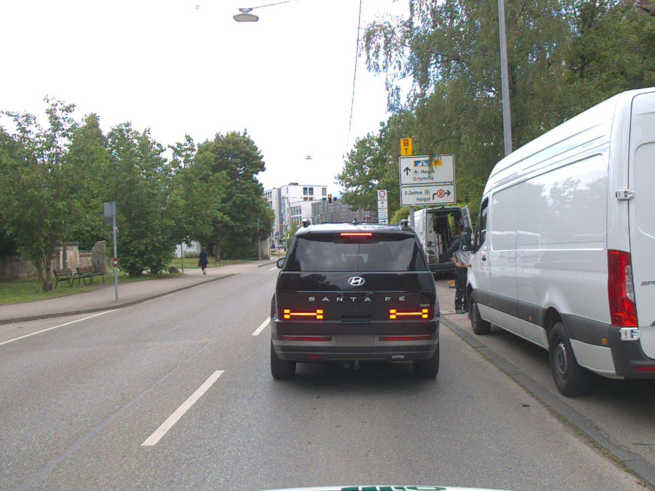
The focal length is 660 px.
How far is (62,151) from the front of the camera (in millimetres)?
23153

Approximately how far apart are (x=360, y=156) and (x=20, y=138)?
42.5 m

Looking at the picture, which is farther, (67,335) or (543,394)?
(67,335)

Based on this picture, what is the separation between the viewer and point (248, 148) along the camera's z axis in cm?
6072

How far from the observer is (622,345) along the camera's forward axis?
5.06m

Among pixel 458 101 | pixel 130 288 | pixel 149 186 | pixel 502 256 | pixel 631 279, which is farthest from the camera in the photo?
pixel 149 186

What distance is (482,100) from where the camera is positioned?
19.9 m

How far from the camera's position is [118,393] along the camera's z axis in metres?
7.02

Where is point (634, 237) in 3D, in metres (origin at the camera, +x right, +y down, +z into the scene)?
(2.35, -0.05, 4.95)

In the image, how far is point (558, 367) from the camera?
22.0 feet

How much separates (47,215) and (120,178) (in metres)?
9.34

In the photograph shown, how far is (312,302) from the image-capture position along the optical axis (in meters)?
6.75

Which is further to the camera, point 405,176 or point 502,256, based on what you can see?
point 405,176

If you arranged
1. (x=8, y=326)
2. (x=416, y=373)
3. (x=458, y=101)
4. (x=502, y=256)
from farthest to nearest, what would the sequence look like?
(x=458, y=101) > (x=8, y=326) > (x=502, y=256) > (x=416, y=373)

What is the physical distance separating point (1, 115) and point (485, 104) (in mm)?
15808

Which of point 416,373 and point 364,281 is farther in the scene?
point 416,373

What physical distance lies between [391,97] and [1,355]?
17206 millimetres

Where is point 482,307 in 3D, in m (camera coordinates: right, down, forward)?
(2.44, 0.92, 10.26)

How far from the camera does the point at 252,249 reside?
73.9 meters

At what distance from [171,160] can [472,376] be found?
1214 inches

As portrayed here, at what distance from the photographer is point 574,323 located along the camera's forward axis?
6.00 meters

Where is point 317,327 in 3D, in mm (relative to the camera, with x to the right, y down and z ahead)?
(-101, 788, 6663)

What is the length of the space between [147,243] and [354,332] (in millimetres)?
28376
